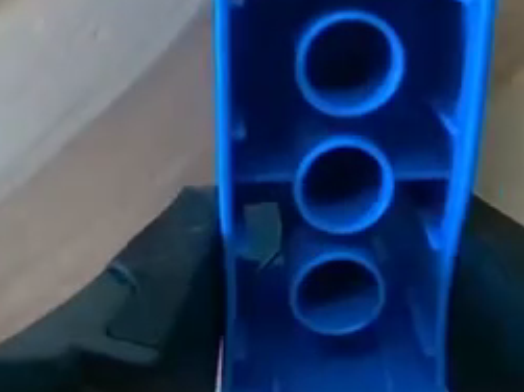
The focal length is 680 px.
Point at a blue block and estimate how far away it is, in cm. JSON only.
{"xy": [355, 3], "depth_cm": 7.7}
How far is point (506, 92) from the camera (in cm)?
9.4
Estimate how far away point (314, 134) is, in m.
0.079
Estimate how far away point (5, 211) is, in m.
0.098
